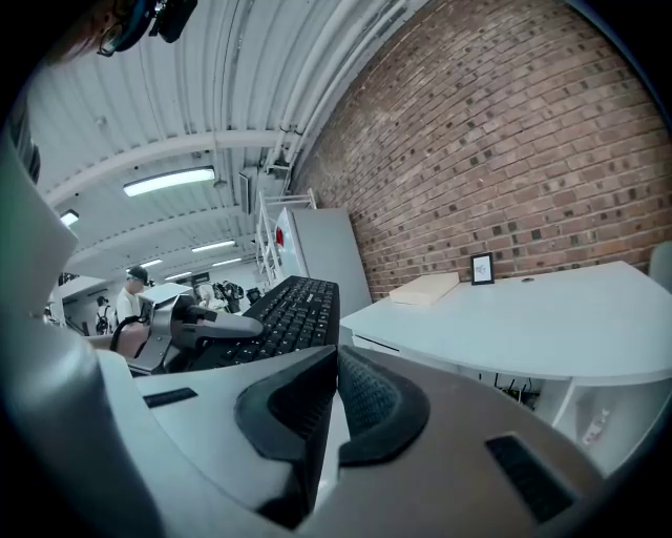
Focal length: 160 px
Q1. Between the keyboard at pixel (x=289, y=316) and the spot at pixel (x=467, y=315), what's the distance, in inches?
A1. The distance is about 22 in.

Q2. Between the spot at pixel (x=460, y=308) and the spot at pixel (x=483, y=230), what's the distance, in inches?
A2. The distance is about 18 in.

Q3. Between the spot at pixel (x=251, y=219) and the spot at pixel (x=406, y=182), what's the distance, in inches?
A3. The distance is about 143 in.

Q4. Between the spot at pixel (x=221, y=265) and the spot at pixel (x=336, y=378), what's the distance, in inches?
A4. The distance is about 212 in.

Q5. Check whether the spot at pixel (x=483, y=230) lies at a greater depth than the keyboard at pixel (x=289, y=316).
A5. Yes

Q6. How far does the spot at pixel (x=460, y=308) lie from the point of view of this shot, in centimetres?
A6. The spot at pixel (x=460, y=308) sits about 50 cm away.

